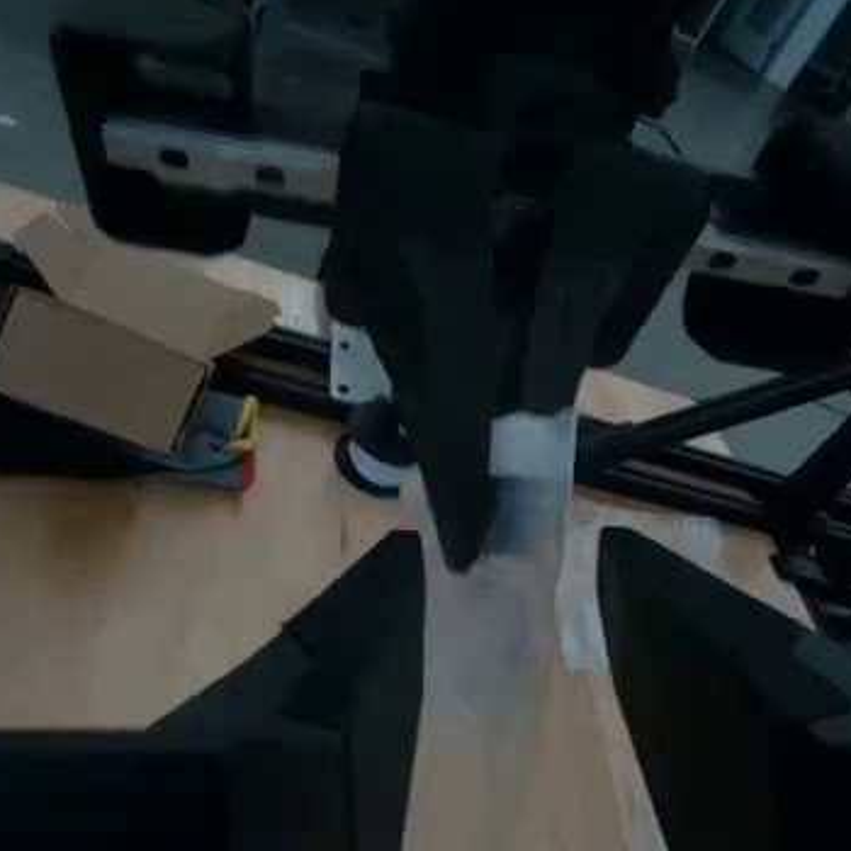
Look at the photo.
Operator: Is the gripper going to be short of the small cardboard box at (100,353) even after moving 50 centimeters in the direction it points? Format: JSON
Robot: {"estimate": false}
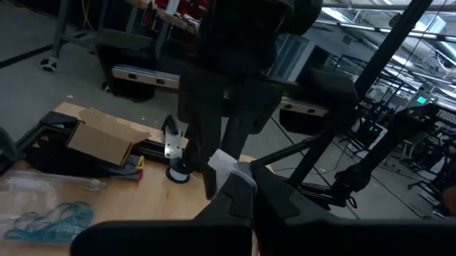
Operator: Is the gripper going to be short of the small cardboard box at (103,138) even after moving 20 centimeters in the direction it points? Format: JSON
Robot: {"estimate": true}
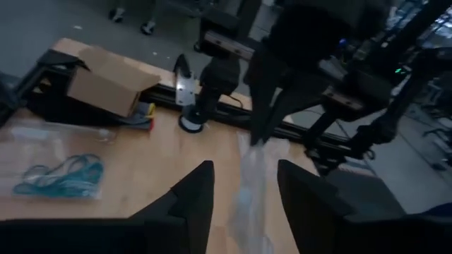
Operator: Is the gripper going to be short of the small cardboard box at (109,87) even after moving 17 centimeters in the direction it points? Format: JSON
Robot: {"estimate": true}
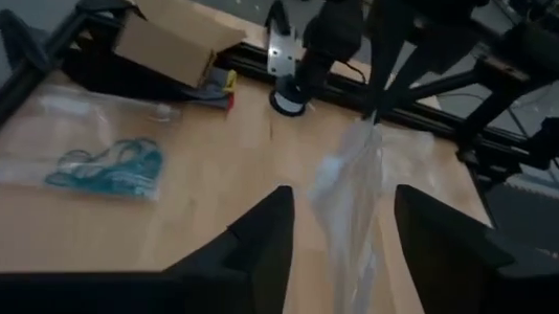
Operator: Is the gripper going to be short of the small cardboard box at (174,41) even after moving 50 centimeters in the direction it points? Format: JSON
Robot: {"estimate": false}
